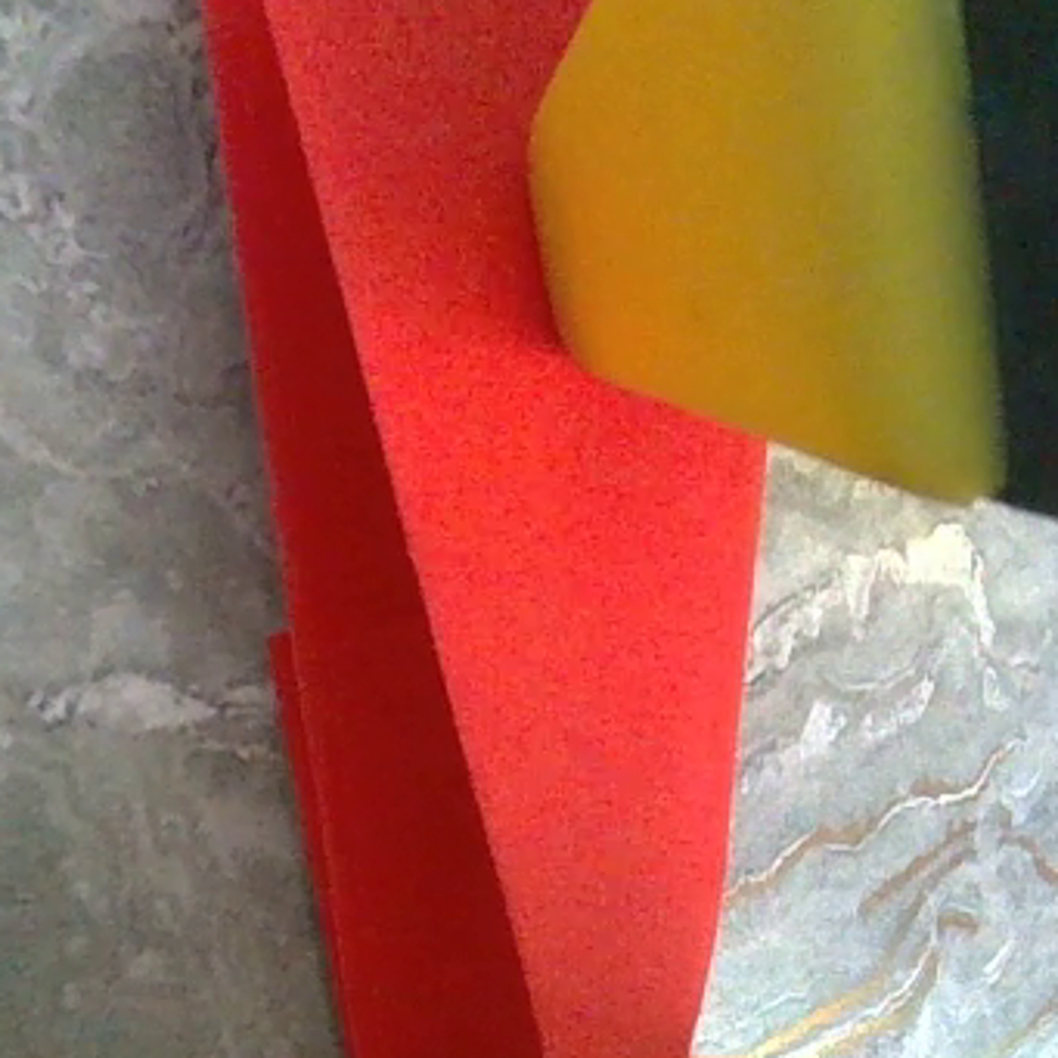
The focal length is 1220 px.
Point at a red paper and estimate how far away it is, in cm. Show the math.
Location: (516, 538)
Endpoints: (285, 684), (744, 632)
Span in the image = sqrt((744 - 285)**2 + (684 - 632)**2) = 462 px
Real span ~ 3.3 cm
Distance from the camera = focal length * real span / span in the image = 1220 * 3.3 / 462 = 8.7 cm
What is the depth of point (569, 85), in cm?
6.8
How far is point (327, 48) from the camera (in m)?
0.074
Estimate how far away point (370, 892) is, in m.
0.085
